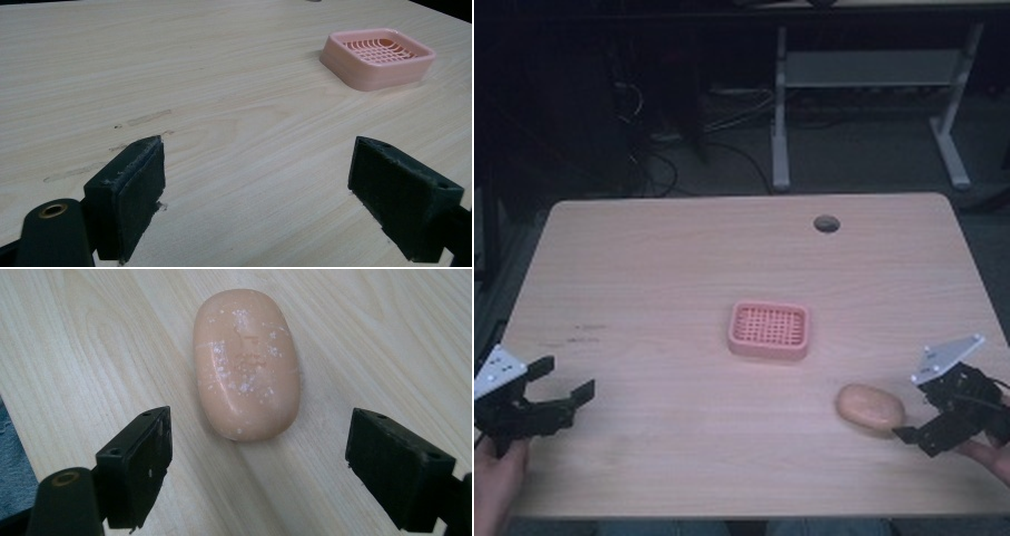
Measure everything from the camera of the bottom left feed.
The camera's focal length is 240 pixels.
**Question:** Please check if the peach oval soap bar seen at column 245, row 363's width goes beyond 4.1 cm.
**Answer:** yep

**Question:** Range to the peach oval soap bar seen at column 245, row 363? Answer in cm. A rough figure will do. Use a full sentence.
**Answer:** Seen from the camera, the peach oval soap bar seen at column 245, row 363 lies at a depth of 13 cm.

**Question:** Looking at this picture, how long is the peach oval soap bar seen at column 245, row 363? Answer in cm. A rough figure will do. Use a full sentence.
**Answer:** Taking its longest dimension, the peach oval soap bar seen at column 245, row 363 measures about 9 cm.

